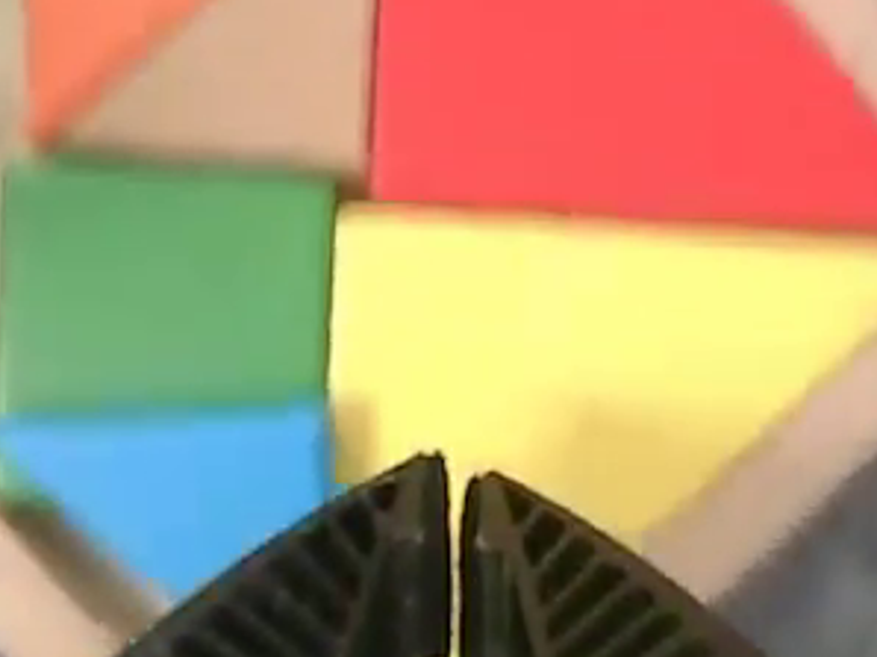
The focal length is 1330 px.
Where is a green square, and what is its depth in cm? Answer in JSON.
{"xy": [166, 281], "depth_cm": 14.7}
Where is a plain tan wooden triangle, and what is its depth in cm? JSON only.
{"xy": [257, 63], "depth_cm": 14.6}
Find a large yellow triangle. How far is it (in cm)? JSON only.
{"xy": [613, 325], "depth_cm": 15.2}
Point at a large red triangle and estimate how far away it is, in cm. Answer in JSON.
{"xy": [581, 1], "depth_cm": 14.8}
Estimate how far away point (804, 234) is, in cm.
15.2
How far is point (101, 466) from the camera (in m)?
0.145
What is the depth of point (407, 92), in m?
0.147
